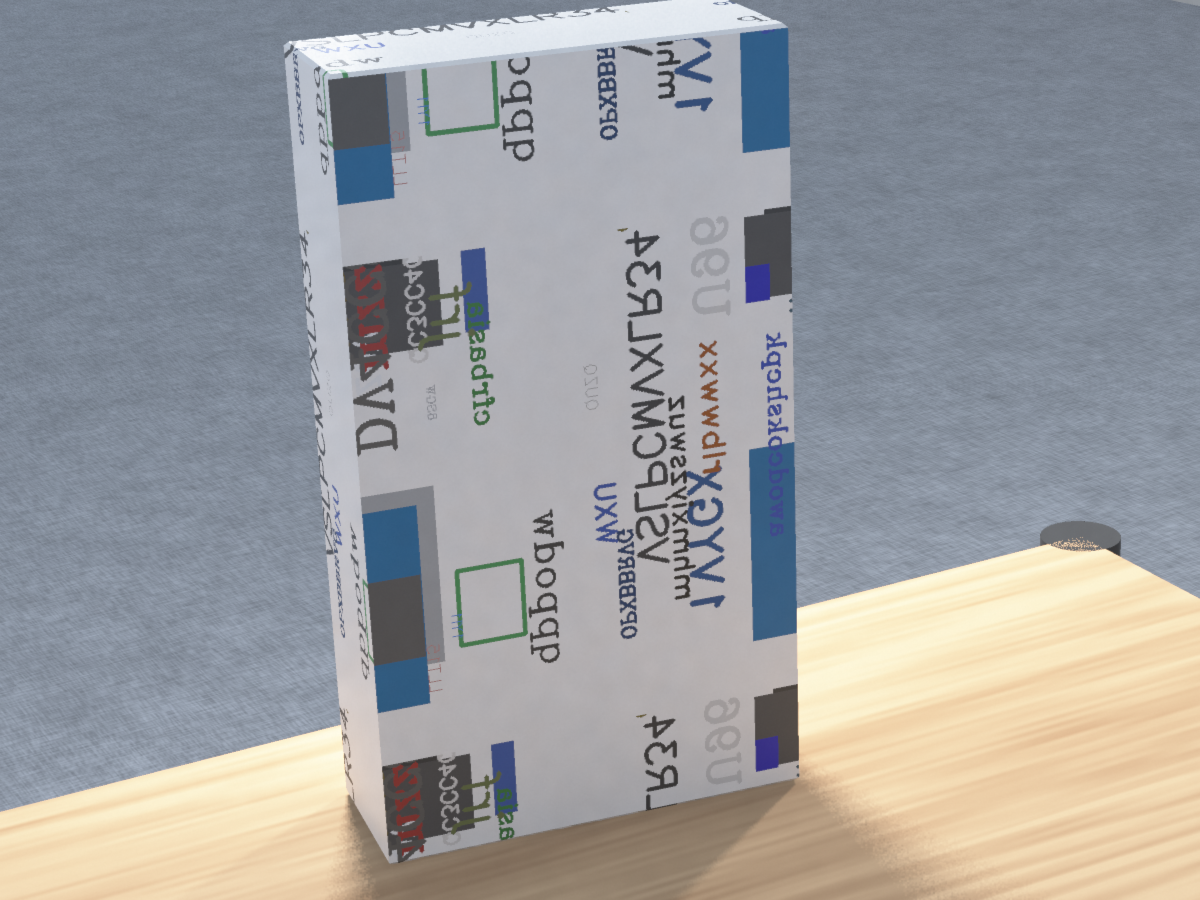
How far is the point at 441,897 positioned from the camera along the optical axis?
0.51 metres

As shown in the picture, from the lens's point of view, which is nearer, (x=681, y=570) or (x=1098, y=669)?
(x=681, y=570)

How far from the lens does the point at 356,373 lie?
489 millimetres

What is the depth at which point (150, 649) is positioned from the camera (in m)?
2.03

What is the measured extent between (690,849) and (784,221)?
0.427 ft

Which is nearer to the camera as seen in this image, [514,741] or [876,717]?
[514,741]

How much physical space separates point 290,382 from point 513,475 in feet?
7.03

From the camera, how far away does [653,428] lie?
515 mm

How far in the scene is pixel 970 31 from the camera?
414.4 centimetres

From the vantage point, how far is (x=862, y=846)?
20.73 inches

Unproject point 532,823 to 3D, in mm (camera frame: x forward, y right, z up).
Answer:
(535, -14, -78)

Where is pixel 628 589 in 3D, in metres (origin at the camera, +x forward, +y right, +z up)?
(0.525, 0.006, -0.029)

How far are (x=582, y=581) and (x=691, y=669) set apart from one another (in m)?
0.03

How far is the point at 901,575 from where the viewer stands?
6.900 ft

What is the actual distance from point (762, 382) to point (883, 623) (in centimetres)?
12.8

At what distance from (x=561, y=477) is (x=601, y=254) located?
4.6cm

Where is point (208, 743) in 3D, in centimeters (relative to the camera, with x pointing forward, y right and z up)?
(186.8, -28.5, -21.4)

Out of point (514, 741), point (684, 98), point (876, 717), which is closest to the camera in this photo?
point (684, 98)

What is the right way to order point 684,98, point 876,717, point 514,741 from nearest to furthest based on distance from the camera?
1. point 684,98
2. point 514,741
3. point 876,717

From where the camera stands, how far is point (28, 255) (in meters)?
3.12

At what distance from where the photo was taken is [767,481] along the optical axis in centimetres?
52.8

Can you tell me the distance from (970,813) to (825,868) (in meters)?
0.04
